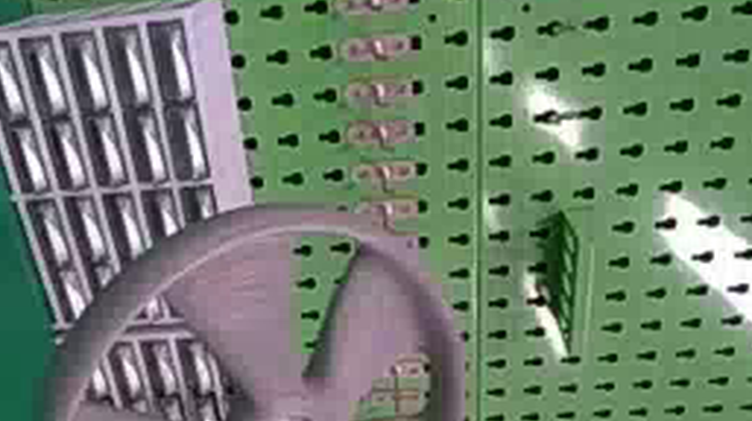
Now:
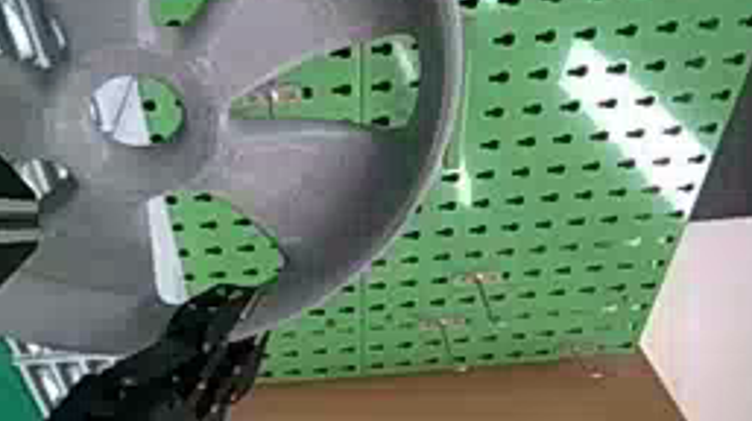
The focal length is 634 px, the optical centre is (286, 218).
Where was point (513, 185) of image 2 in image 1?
[639, 369]
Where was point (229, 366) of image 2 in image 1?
out of view
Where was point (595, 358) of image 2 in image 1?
out of view
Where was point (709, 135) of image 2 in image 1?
out of view
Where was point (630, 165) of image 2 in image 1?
out of view
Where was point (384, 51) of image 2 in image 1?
[501, 237]
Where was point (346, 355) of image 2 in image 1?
out of view
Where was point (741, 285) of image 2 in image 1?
out of view
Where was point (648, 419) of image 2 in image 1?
out of view
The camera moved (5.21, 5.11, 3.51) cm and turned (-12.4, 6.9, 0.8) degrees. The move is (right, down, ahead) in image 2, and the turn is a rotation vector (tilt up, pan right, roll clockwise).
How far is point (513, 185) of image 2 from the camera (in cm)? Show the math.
Same point in image 1: (639, 369)
Lens distortion: small
Corrected for the turn = (639, 369) rotated by (12.4, -6.9, -0.8) degrees = (538, 221)
Parallax in y = 221 − 185 = 36 px
Pixels from centre = 221 − 218 = 3 px
Depth = (focal length × move down − pixels from centre × move ahead) / parallax = (634 × 5.11 − 3 × 3.51) / 36 = (3239.74 − 10.53) / 36 = 3229.21 / 36 = 89.7 cm
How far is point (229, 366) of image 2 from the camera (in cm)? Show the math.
Same point in image 1: out of view, so can't triangulate
Depth by eye ≈ 34.0 cm
